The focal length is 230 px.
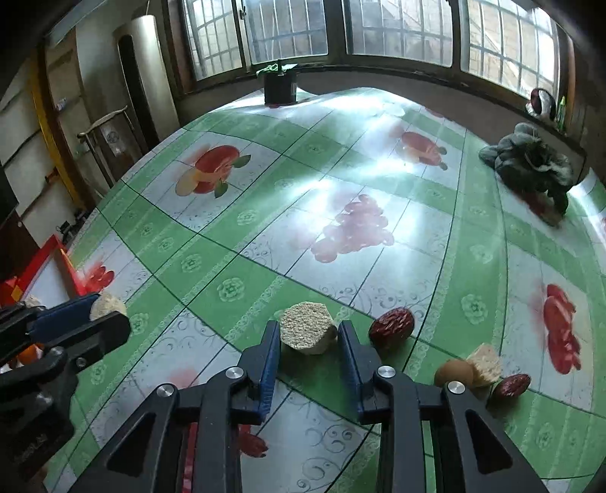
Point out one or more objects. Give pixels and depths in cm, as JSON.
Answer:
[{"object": "wrinkled red date", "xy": [391, 326], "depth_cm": 11.3}]

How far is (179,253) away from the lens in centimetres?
19.0

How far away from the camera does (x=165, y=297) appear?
0.524 ft

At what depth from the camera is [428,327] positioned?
0.125m

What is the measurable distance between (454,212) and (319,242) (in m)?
0.141

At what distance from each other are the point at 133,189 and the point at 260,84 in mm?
1273

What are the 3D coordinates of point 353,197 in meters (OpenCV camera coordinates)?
(0.046, -0.069, 0.214)

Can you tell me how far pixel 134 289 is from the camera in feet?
0.553

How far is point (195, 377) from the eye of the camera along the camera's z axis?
0.389 ft

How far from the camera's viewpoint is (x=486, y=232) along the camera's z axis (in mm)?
171

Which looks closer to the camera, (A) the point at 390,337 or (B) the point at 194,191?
(A) the point at 390,337

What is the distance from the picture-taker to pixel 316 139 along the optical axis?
0.873ft

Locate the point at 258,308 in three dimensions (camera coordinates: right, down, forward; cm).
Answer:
(-3.0, 2.5, 14.7)

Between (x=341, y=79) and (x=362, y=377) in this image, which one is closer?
(x=362, y=377)

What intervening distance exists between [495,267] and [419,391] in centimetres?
14.6

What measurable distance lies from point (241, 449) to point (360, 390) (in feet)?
0.249

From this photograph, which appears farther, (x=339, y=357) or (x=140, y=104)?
(x=140, y=104)

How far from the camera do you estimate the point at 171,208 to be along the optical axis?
0.231m
